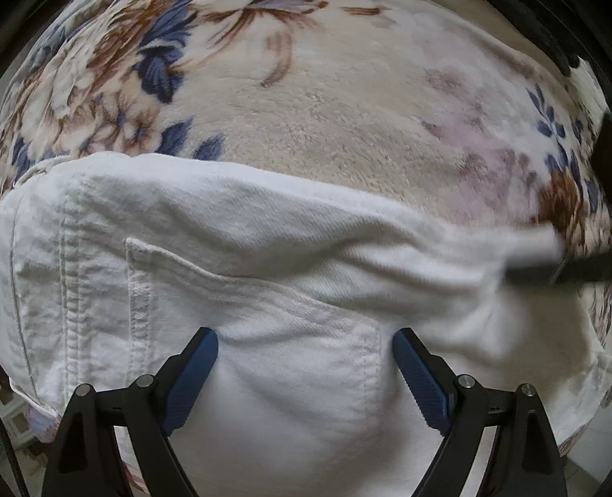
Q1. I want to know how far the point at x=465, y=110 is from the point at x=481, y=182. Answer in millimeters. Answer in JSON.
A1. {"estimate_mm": 42}

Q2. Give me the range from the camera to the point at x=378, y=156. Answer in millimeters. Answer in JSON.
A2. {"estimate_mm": 99}

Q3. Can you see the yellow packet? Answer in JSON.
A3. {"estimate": false}

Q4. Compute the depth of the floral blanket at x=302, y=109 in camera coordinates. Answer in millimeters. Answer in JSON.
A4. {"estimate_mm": 98}

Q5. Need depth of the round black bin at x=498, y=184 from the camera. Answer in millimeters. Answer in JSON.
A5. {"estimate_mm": null}

